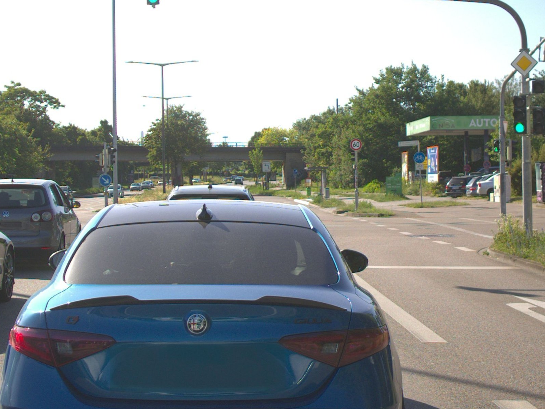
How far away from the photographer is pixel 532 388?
29.4 feet

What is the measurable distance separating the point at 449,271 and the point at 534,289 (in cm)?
298

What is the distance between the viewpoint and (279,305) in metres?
4.86

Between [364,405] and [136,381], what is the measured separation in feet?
3.08

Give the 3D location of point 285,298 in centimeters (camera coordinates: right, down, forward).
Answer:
(5, 40, 499)

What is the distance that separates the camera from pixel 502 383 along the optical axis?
29.7 feet

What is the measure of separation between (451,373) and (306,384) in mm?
4976

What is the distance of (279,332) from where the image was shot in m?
4.69

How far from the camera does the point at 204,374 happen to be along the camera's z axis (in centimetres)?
467

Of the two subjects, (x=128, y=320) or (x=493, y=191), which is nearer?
(x=128, y=320)

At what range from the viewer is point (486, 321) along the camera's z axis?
43.3ft

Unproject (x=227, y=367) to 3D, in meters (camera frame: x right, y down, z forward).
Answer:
(-0.18, 0.64, 4.65)

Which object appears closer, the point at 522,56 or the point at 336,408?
the point at 336,408

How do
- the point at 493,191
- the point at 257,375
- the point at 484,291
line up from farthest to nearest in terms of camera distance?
1. the point at 493,191
2. the point at 484,291
3. the point at 257,375

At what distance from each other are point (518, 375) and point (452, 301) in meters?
5.90

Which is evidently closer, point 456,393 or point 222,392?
point 222,392

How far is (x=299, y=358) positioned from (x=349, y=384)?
30 centimetres

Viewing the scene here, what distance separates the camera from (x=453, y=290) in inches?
667

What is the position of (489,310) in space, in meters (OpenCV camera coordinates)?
(2.66, 1.30, 14.39)

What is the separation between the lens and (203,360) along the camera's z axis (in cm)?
469

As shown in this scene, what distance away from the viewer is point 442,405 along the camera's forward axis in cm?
812

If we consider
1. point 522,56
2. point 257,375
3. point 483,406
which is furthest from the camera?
point 522,56

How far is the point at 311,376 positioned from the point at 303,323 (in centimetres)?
21
